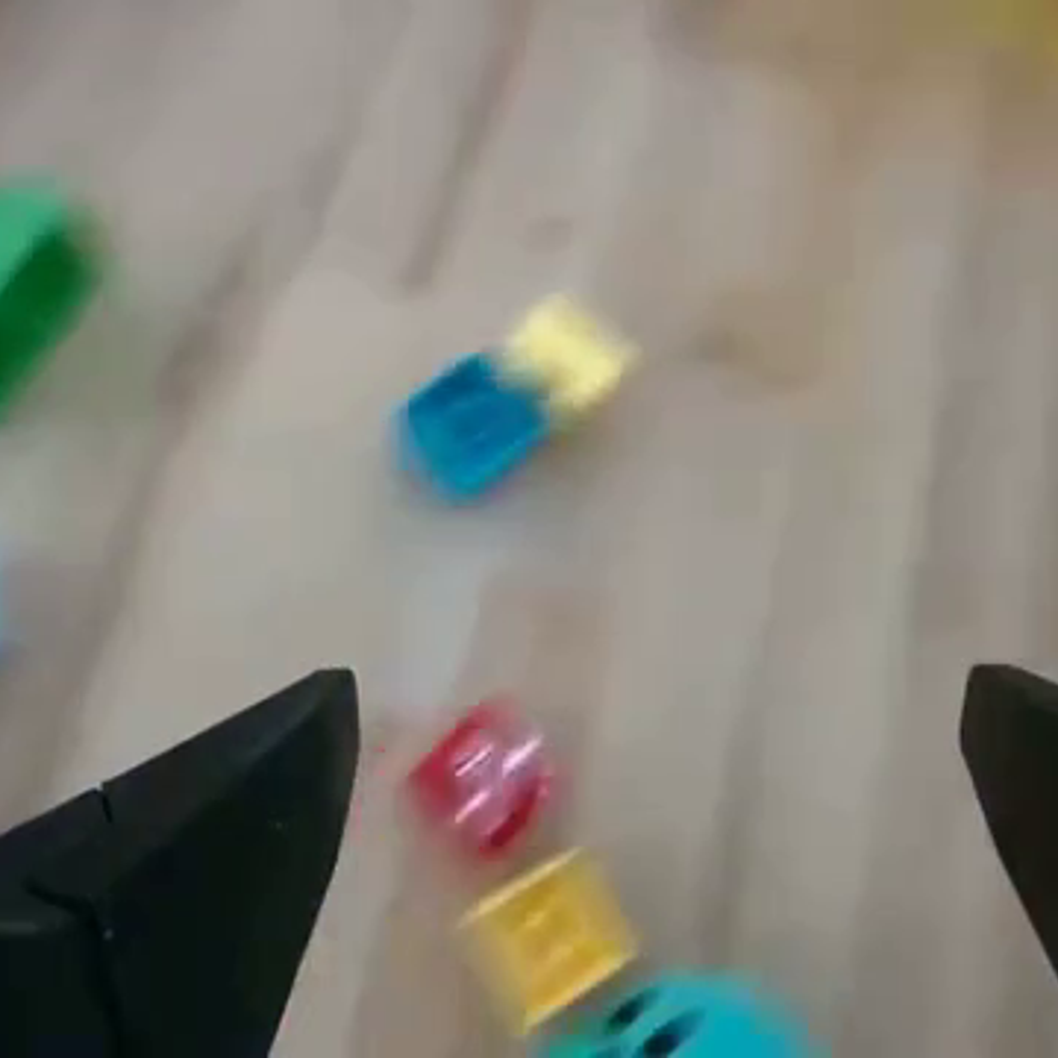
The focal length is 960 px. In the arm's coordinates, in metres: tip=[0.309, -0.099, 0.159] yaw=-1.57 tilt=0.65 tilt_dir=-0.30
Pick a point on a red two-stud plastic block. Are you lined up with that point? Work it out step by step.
Red two-stud plastic block: at (477, 780)
Spot straight below the gripper: (494, 760)
Gap right in the image ~ -0.005 m
Gap up in the image ~ -0.006 m
Image right, in the arm's axes = (cos(yaw), sin(yaw)) = (cos(-1.57), sin(-1.57)) = (0.001, -1.000)
Image up, in the arm's axes = (-sin(yaw), cos(yaw)) = (1.000, 0.001)
Move = gap right * image right + gap up * image up = -0.005 * (0.001, -1.000) + (-0.006) * (1.000, 0.001) = (-0.006, 0.005) m
Target = tip + move = (0.309, -0.099) + (-0.006, 0.005) = (0.303, -0.094) m
Length of the move = sqrt((-0.006)**2 + 0.005**2) = 0.008 m
Lined up (within 0.02 m)? 0.008 < 0.02, so yes
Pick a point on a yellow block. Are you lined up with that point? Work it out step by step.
Yellow block: at (551, 930)
Spot straight below the gripper: (494, 760)
Gap right in the image ~ 0.016 m
Gap up in the image ~ -0.044 m
Image right, in the arm's axes = (cos(yaw), sin(yaw)) = (cos(-1.57), sin(-1.57)) = (0.001, -1.000)
Image up, in the arm's axes = (-sin(yaw), cos(yaw)) = (1.000, 0.001)
Move = gap right * image right + gap up * image up = 0.016 * (0.001, -1.000) + (-0.044) * (1.000, 0.001) = (-0.044, -0.016) m
Target = tip + move = (0.309, -0.099) + (-0.044, -0.016) = (0.265, -0.115) m
Length of the move = sqrt((-0.044)**2 + (-0.016)**2) = 0.047 m
Lined up (within 0.02 m)? 0.047 >= 0.02, so no
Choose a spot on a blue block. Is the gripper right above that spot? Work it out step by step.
Blue block: at (471, 412)
Spot straight below the gripper: (494, 760)
Gap right in the image ~ -0.010 m
Gap up in the image ~ 0.099 m
Image right, in the arm's axes = (cos(yaw), sin(yaw)) = (cos(-1.57), sin(-1.57)) = (0.001, -1.000)
Image up, in the arm's axes = (-sin(yaw), cos(yaw)) = (1.000, 0.001)
Move = gap right * image right + gap up * image up = -0.010 * (0.001, -1.000) + 0.099 * (1.000, 0.001) = (0.099, 0.010) m
Target = tip + move = (0.309, -0.099) + (0.099, 0.010) = (0.408, -0.089) m
Length of the move = sqrt(0.099**2 + 0.010**2) = 0.100 m
Lined up (within 0.02 m)? 0.100 >= 0.02, so no
